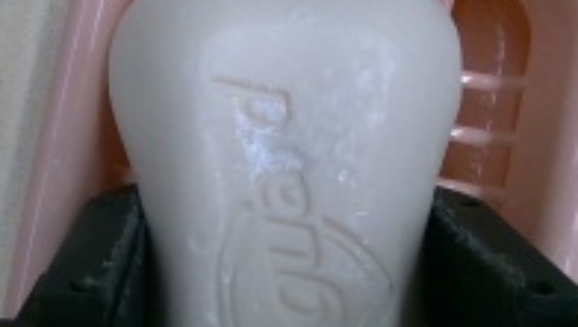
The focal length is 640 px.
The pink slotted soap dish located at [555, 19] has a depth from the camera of 113 mm.
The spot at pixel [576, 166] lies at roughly 108 mm from the camera.
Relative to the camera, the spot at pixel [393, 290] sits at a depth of 76 mm.
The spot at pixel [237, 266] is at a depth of 72 mm.
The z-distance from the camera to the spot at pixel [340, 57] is 74 mm.
